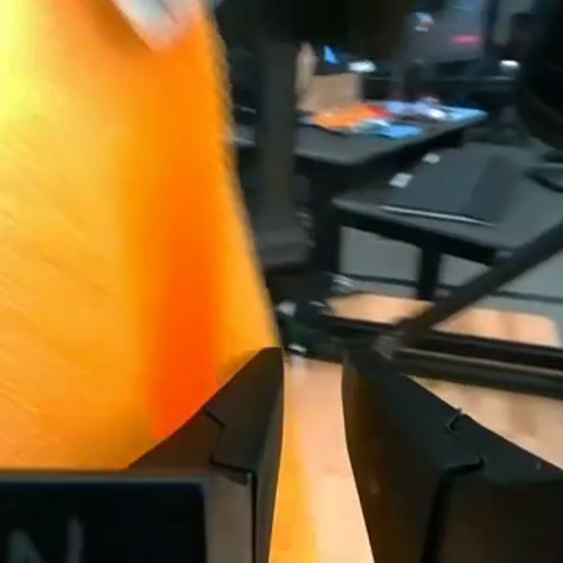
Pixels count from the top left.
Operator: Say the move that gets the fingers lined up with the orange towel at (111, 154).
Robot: 38 mm left, then 47 mm up
